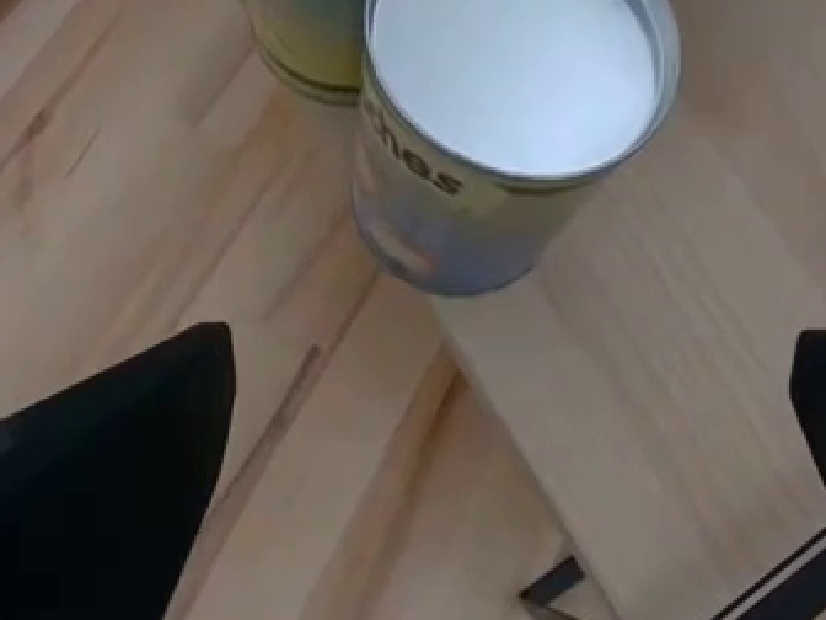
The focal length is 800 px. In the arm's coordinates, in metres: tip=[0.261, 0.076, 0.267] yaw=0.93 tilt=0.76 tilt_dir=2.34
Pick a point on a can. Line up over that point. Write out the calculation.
Can: pixel (522, 30)
Going straight down, the gripper lands at: (396, 513)
Error right in the image ≈ 0.007 m
Error up in the image ≈ 0.080 m
Image right, in the arm's axes = (cos(yaw), sin(yaw)) = (cos(0.93), sin(0.93)) = (0.598, 0.802)
Image up, in the arm's axes = (-sin(yaw), cos(yaw)) = (-0.802, 0.598)
Move = error right × image right + error up × image up = 0.007 × (0.598, 0.802) + 0.080 × (-0.802, 0.598) = (-0.060, 0.053) m
Goal = tip + move = (0.261, 0.076) + (-0.060, 0.053) = (0.201, 0.129) m
Distance to move = √((-0.060)² + 0.053²) = 0.080 m
Lined up before moving (within 0.02 m)? 0.080 ≥ 0.02, so no
